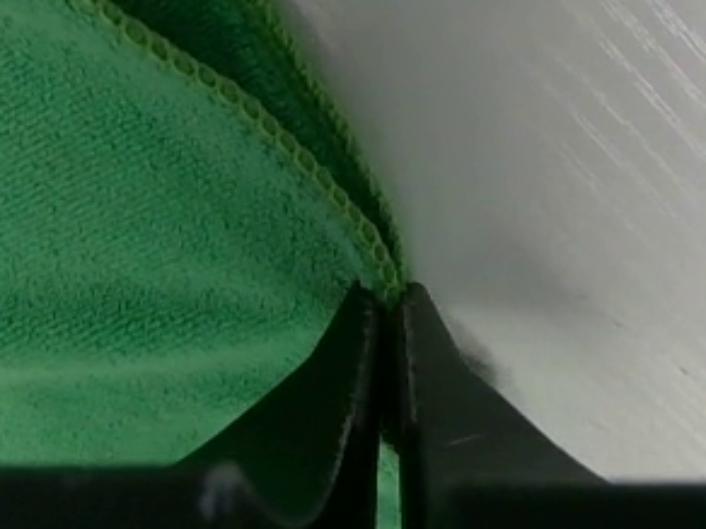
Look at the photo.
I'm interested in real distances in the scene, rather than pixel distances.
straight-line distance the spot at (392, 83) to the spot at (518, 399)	6.5 centimeters
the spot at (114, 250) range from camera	15.7 centimeters
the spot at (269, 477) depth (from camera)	7.6 centimeters
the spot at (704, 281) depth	14.5 centimeters
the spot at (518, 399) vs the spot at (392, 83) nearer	The spot at (392, 83)
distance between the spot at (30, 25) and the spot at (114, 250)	4.0 centimeters
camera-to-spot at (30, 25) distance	13.5 centimeters
